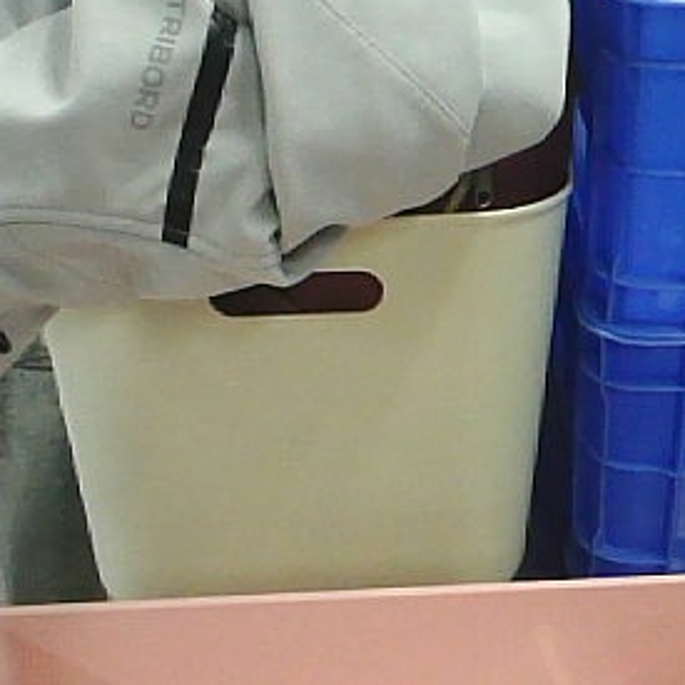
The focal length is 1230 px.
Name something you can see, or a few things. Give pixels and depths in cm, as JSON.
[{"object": "cream plastic basket", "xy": [404, 439], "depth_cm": 58.6}]
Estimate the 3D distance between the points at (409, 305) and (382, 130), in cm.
13.2
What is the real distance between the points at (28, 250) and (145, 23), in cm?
9.4
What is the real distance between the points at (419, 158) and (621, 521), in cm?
26.3
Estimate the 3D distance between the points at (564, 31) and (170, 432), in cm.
25.8
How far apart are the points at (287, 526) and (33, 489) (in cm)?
23.3
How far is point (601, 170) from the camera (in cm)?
57.5
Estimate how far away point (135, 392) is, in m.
0.561
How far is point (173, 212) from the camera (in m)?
0.430
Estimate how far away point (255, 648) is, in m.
0.515
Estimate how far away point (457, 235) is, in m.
0.539
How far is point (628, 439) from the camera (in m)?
0.611
